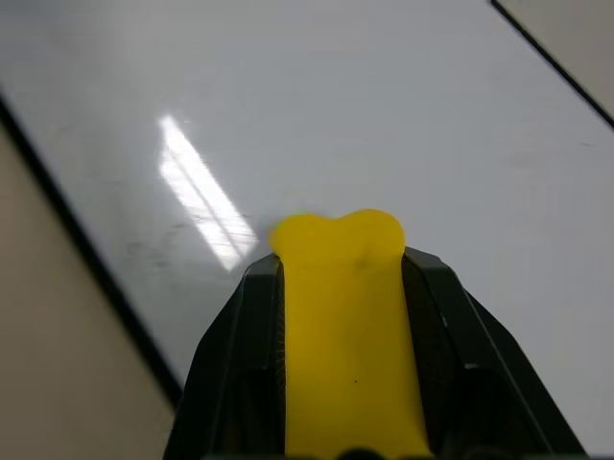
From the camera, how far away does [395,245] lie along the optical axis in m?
0.09

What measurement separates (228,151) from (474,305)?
0.268 feet

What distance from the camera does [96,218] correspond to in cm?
10.2

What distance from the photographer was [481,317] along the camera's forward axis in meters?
0.07

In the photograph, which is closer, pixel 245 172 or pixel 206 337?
pixel 206 337

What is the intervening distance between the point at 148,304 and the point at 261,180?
4.8cm

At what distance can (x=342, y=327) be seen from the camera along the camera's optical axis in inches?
3.22

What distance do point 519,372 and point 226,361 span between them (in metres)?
0.05

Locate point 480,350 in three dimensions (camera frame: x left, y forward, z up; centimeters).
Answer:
(-2.9, 6.2, -2.0)

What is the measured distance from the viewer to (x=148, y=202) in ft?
0.35

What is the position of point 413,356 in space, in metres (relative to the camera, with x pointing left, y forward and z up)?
(-0.023, 0.078, -0.026)

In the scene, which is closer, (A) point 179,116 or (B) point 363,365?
(B) point 363,365

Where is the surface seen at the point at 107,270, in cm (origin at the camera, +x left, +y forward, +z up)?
(5.1, 9.8, -1.1)

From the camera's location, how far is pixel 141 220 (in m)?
0.10

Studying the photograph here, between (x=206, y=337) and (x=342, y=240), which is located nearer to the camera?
(x=206, y=337)

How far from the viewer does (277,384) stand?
0.06 meters

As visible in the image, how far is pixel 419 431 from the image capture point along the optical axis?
0.242 ft

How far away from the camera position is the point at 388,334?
0.08m

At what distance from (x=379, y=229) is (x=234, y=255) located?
4.1 cm

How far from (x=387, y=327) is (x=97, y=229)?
0.259ft
